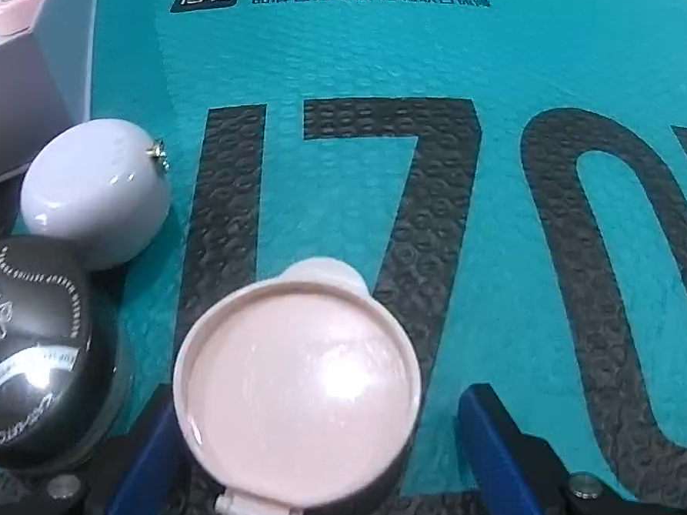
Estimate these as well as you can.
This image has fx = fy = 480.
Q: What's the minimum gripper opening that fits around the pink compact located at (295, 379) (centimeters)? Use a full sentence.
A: Measured across, the pink compact located at (295, 379) comes to 5.9 centimeters.
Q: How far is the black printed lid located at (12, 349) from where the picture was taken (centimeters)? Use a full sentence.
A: From the lens, the black printed lid located at (12, 349) is about 10.4 centimeters away.
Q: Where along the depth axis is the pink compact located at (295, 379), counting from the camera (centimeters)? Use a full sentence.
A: The pink compact located at (295, 379) appears at a camera distance of 11.2 centimeters.
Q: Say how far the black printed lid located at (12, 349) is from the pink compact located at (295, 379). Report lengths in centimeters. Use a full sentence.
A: The vector from the black printed lid located at (12, 349) to the pink compact located at (295, 379) has a length of 7.5 centimeters.
